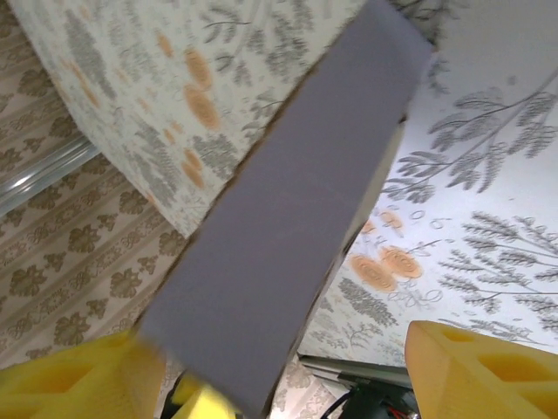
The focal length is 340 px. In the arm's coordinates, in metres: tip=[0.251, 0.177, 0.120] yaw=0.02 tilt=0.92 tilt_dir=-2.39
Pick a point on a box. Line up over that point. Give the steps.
Box: pixel (231, 310)
Where the gripper would land: (472, 131)
Gap right in the image ~ -0.010 m
Gap up in the image ~ 0.023 m (measured in the arm's xy plane; from this camera angle, the point appears below the landing spot)
Image right, in the arm's axes = (cos(yaw), sin(yaw)) = (cos(0.02), sin(0.02)) = (1.000, 0.020)
Image up, in the arm's axes = (-sin(yaw), cos(yaw)) = (-0.020, 1.000)
Move = gap right * image right + gap up * image up = -0.010 * (1.000, 0.020) + 0.023 * (-0.020, 1.000) = (-0.010, 0.023) m
New position = tip + move = (0.251, 0.177) + (-0.010, 0.023) = (0.241, 0.200) m
Length of the move = sqrt((-0.010)**2 + 0.023**2) = 0.025 m
Lined up already (within 0.02 m)? 0.025 >= 0.02, so no
